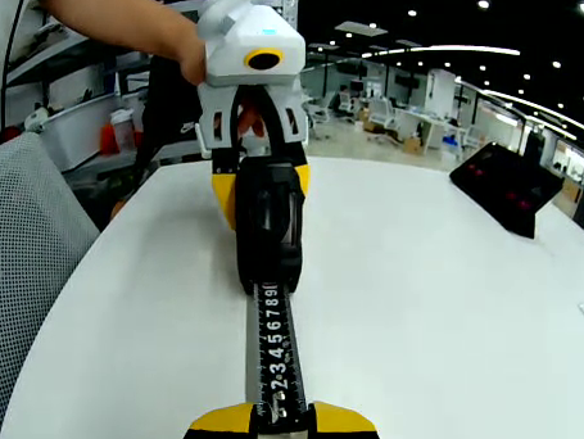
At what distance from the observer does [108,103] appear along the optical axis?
97.4cm

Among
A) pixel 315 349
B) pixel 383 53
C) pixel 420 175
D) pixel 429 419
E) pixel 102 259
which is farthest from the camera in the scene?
pixel 383 53

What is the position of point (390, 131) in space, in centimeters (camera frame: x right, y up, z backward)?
(159.6, 148.8, -410.4)

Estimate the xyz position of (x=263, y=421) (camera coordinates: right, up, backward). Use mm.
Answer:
(-12, -88, -95)

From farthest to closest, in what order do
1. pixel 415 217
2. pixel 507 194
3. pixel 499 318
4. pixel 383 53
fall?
pixel 383 53, pixel 507 194, pixel 415 217, pixel 499 318

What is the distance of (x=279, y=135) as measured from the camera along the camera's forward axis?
0.780 feet

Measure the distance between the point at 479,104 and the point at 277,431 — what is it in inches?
248.14

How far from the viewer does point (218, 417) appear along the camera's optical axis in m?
0.075

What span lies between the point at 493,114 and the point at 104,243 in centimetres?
624.5

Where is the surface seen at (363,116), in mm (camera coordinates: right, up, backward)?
(1285, 1911, -4580)

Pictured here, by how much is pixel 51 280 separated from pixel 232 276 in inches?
8.05

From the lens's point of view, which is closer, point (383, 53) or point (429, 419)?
point (429, 419)

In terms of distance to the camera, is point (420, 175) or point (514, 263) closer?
point (514, 263)

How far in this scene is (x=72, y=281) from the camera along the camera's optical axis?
0.193m

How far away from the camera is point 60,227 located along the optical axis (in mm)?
226

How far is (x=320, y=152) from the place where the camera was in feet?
10.394

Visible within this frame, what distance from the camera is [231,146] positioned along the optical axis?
0.218 metres

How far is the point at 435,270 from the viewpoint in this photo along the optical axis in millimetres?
228

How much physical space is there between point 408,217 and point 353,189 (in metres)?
0.095

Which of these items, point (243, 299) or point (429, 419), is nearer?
point (429, 419)

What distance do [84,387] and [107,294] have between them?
0.295 feet

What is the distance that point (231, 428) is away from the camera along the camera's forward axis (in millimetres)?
70

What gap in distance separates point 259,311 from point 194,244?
12.3 cm
